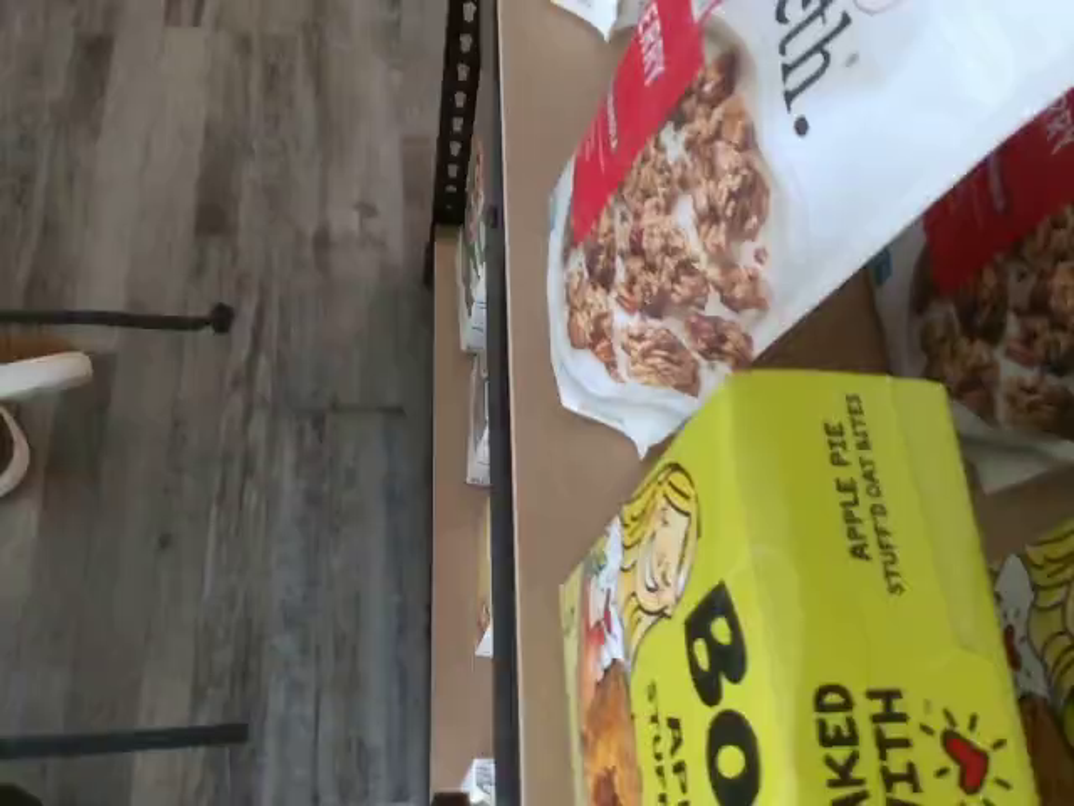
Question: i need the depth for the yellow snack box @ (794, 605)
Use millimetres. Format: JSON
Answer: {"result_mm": 183}

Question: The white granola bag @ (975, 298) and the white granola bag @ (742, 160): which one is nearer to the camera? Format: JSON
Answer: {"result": "white granola bag @ (742, 160)"}

